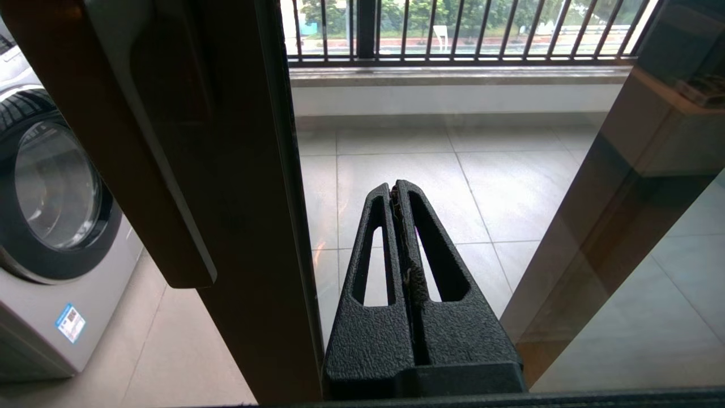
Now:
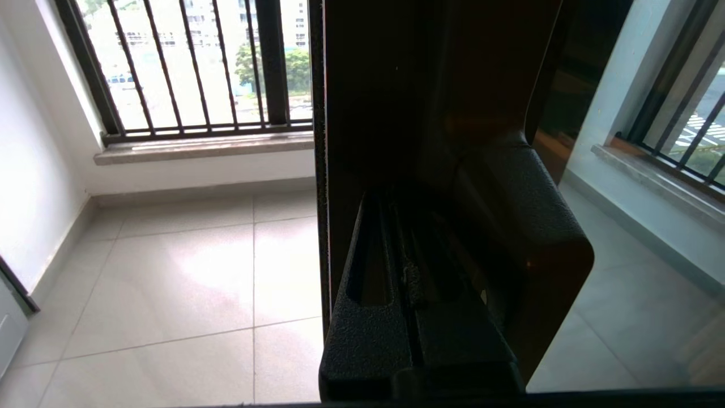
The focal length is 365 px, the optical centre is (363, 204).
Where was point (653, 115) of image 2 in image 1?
out of view
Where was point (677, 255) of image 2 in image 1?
out of view
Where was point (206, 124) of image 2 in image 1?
[298, 55]
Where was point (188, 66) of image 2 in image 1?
out of view
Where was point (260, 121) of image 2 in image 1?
[349, 54]
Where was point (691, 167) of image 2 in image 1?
out of view
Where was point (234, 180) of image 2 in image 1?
[320, 112]
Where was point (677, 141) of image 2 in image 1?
out of view
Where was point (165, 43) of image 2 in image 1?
out of view
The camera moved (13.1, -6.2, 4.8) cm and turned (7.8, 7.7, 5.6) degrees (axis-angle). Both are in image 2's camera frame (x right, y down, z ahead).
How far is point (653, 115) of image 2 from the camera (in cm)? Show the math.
Same point in image 1: out of view, so can't triangulate
Depth ≈ 169.0 cm
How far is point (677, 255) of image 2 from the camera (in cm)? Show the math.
Same point in image 1: out of view, so can't triangulate
Depth ≈ 145.7 cm
